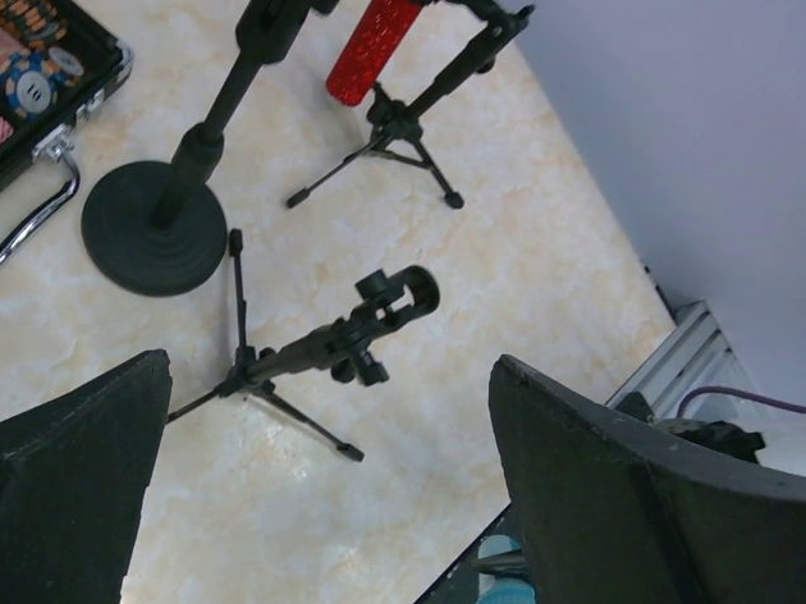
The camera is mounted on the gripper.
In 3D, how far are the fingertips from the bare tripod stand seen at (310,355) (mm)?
144 millimetres.
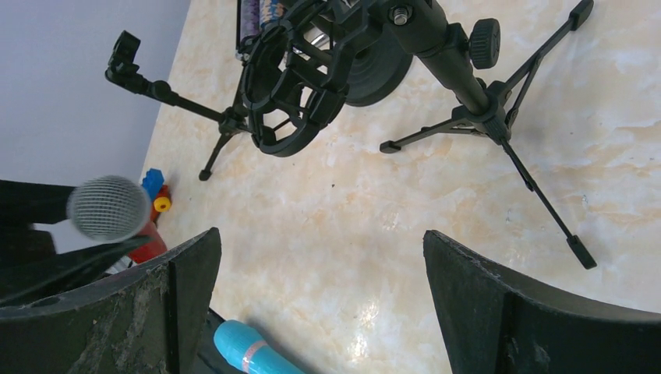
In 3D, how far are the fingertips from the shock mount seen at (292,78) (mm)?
83 millimetres.
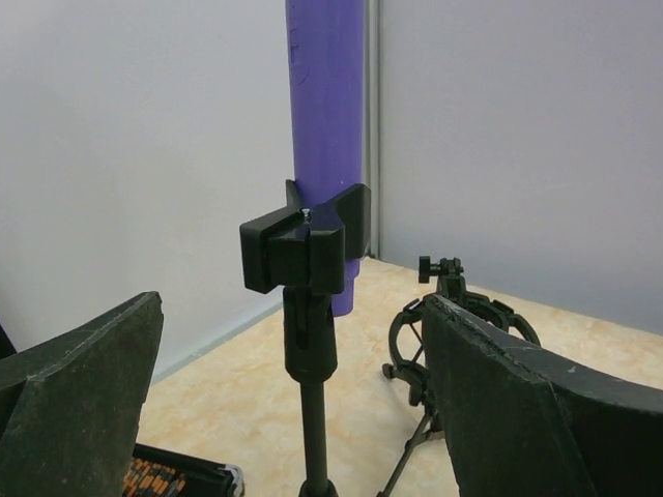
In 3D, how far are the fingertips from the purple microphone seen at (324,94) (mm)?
98 millimetres.
